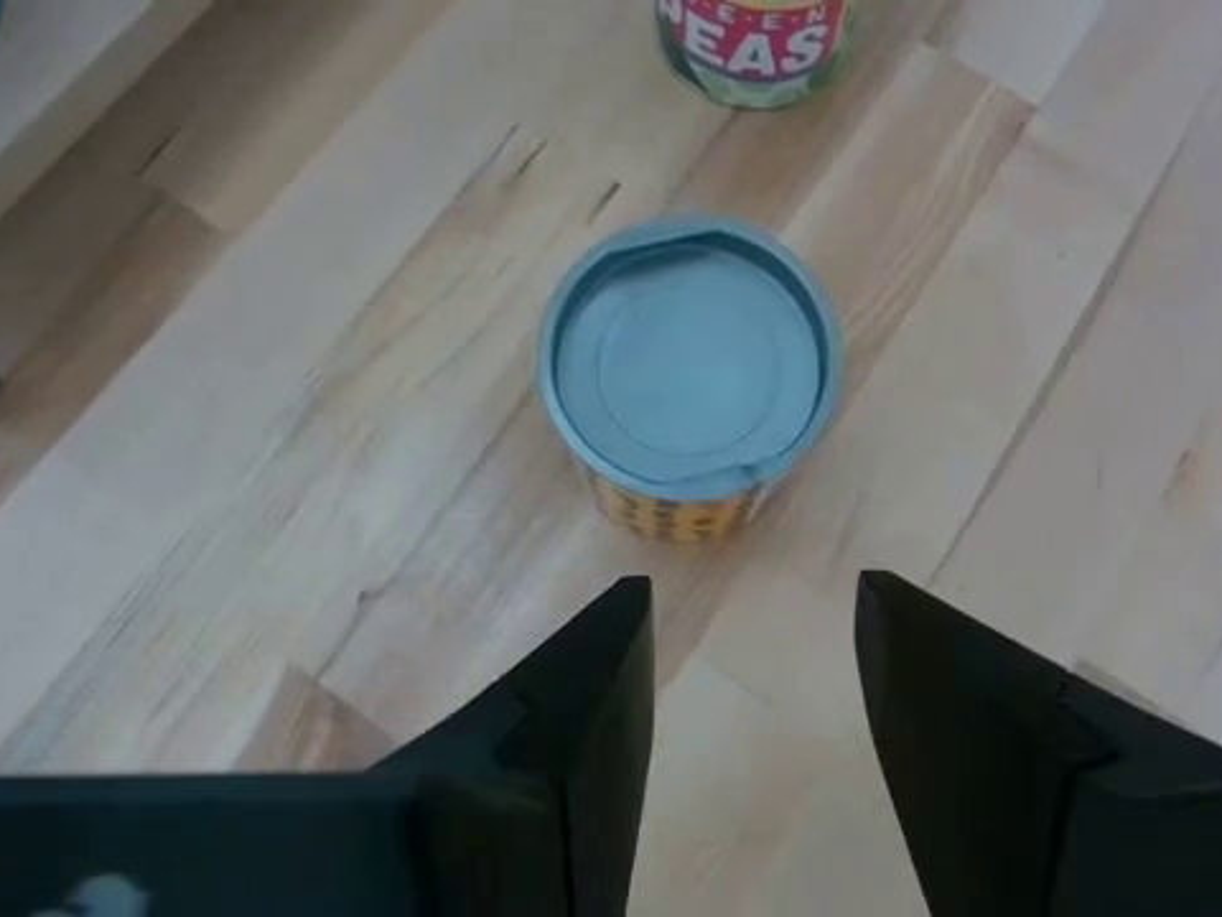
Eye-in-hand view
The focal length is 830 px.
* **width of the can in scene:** 6.4 centimetres.
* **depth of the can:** 18.2 centimetres.
